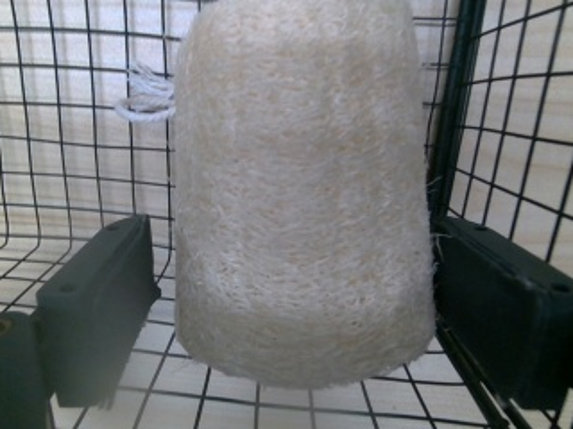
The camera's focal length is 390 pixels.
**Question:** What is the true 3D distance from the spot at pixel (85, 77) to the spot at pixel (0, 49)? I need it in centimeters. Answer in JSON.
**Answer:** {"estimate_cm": 3.2}

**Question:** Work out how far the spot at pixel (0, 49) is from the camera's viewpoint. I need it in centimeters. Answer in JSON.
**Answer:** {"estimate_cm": 13.0}

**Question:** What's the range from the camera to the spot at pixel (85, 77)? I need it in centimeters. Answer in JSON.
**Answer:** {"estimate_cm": 13.2}

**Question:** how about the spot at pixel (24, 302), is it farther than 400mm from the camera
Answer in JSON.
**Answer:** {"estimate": false}

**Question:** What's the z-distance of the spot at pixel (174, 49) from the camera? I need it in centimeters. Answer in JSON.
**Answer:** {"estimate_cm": 12.9}

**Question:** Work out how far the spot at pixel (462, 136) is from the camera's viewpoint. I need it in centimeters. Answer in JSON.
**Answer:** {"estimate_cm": 13.1}

